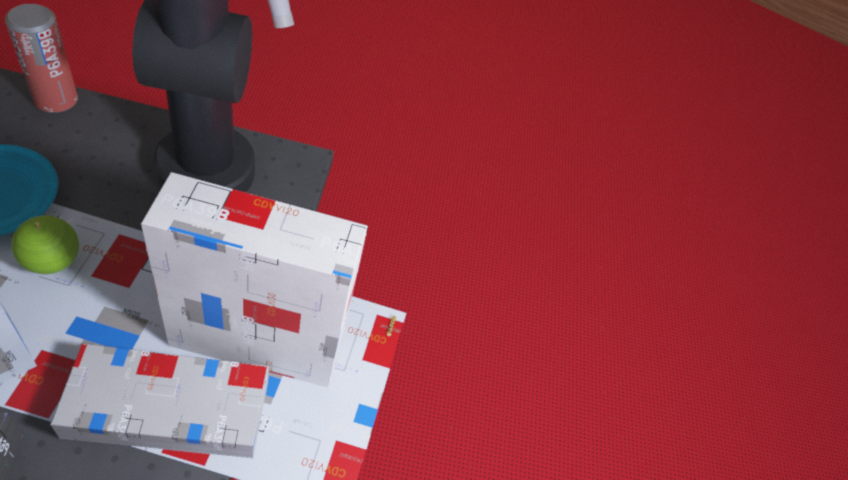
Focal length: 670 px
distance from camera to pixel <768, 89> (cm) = 234
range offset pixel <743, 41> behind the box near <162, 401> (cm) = 185
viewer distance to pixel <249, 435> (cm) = 65
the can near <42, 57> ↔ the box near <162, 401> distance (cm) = 46
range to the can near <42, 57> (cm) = 81
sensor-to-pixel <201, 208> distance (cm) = 57
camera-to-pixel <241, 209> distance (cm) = 58
